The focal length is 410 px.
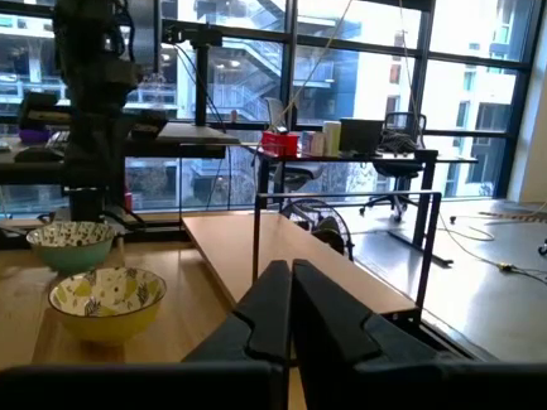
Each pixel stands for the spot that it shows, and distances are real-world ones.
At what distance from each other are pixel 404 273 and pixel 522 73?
3.032 m

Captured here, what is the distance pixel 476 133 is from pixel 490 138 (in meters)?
0.211

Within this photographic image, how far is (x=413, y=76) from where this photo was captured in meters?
4.014

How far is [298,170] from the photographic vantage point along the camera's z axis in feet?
10.759

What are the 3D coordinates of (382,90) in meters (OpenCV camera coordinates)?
(0.999, -1.063, 3.885)

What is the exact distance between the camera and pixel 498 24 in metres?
4.177

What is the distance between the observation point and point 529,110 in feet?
14.554

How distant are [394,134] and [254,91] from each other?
1183 mm

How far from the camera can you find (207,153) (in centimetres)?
122.5

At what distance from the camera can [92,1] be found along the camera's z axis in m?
0.485

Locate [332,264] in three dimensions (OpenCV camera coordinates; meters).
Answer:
(0.080, 0.081, 0.569)

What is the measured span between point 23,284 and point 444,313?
221.5 cm

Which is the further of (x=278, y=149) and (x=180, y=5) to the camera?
(x=180, y=5)

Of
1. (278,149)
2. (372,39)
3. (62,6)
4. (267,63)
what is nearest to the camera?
(62,6)

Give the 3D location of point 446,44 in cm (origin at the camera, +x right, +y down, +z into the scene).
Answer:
(165.8, -154.3, 405.6)

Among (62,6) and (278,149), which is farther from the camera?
(278,149)

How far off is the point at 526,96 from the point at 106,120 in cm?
500.4

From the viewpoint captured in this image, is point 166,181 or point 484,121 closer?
point 166,181

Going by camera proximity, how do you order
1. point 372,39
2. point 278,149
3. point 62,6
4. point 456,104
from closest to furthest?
point 62,6, point 278,149, point 372,39, point 456,104

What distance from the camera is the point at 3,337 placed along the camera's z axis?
0.426 m

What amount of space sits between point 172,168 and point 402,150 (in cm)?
174.0

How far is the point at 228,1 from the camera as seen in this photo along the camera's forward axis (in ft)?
10.559

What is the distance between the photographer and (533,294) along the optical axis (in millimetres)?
2588
